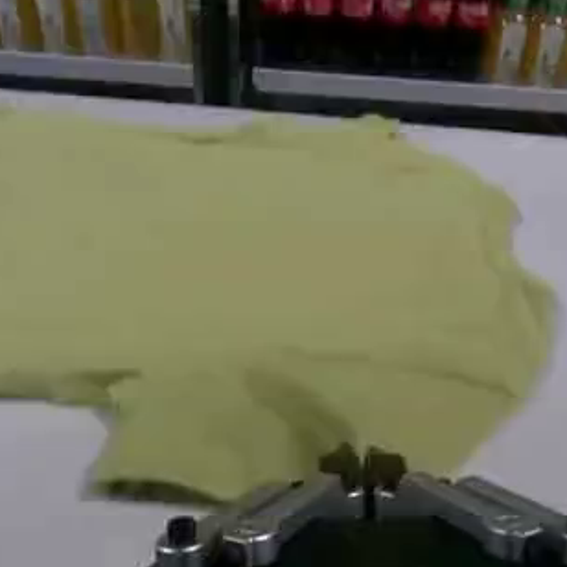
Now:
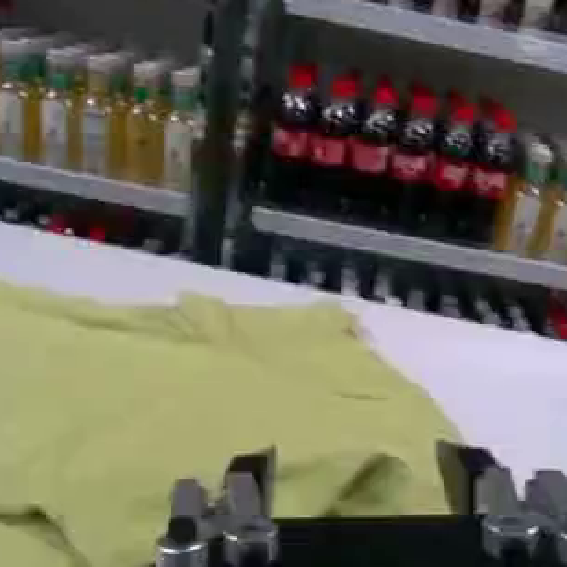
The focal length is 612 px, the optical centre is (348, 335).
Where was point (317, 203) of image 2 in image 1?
[312, 57]
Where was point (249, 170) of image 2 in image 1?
[242, 34]
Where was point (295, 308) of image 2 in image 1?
[326, 131]
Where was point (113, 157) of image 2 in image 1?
[110, 36]
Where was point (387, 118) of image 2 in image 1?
out of view
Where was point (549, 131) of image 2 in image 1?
out of view
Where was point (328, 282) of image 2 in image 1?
hidden
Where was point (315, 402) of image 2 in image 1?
[360, 190]
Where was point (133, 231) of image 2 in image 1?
hidden
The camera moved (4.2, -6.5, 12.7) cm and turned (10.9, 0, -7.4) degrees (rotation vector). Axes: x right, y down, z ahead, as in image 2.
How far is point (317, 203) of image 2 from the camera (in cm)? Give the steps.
Match in image 1: (312, 57)
Lens distortion: small
Without the rotation = (312, 57) rotated by (-10.9, 0, 7.4) degrees = (341, 185)
Parallax in x = 341 - 317 = 24 px
Pixels from centre = 341 - 348 = -7 px
Depth = (focal length * move right - pixels from centre * move ahead) / parallax = (612 * 4.2 - (-7) * 12.7) / 24 = (2570.4 - (-88.9)) / 24 = 2659.3 / 24 = 110.8 cm
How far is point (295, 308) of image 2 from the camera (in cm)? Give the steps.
Match in image 1: (326, 131)
Lens distortion: small
Without the rotation = (326, 131) rotated by (-10.9, 0, 7.4) degrees = (345, 253)
Parallax in y = 253 - 308 = -55 px
Pixels from centre = 253 - 335 = -82 px
Depth = (focal length * move down - pixels from centre * move ahead) / parallax = (612 * (-6.5) - (-82) * 12.7) / (-55) = (-3978 - (-1041.4)) / (-55) = -2936.6 / (-55) = 53.4 cm
